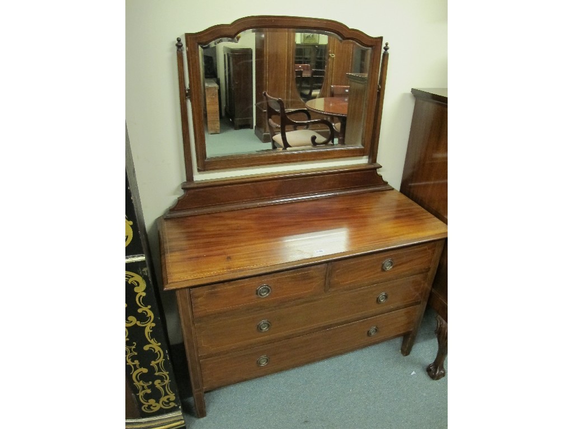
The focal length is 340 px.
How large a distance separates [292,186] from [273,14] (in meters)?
0.66

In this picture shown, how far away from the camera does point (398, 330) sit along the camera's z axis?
161 centimetres

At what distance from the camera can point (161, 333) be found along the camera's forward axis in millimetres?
1161

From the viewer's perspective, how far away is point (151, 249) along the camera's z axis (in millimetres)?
1479

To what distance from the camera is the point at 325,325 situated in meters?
1.42

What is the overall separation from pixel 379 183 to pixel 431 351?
3.09 ft

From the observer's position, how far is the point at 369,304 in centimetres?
144

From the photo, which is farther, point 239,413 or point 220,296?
point 239,413

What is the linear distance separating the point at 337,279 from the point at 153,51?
1020 millimetres

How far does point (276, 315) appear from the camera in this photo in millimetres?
1285

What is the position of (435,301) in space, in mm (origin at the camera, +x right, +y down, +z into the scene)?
(718, 422, 1654)

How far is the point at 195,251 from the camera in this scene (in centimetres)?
118

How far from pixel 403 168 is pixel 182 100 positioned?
1.11 meters

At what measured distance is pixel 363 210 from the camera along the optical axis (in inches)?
58.8

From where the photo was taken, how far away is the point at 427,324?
6.50ft

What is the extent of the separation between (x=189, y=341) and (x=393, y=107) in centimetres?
130

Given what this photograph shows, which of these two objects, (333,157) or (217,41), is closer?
(217,41)

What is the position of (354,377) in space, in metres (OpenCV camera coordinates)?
(0.33, 0.79, 1.67)

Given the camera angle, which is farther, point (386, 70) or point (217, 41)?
point (386, 70)

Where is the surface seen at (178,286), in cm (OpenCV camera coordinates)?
(-33, 22, 105)

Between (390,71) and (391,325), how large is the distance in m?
1.13
